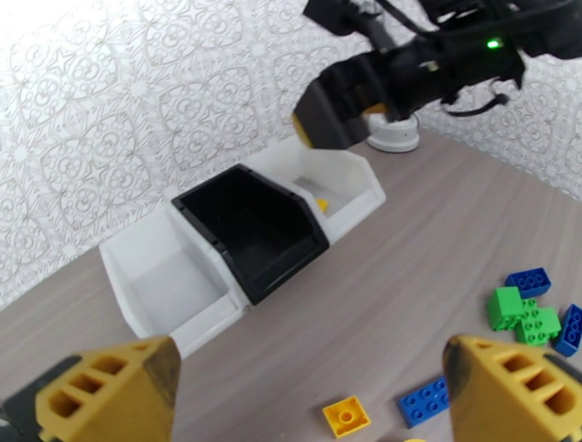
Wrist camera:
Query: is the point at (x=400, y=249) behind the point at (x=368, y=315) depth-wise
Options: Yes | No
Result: Yes
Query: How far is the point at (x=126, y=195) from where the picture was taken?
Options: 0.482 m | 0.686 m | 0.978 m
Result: 0.482 m
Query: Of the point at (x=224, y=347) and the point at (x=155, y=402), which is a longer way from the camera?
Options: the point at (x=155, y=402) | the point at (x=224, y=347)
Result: the point at (x=224, y=347)
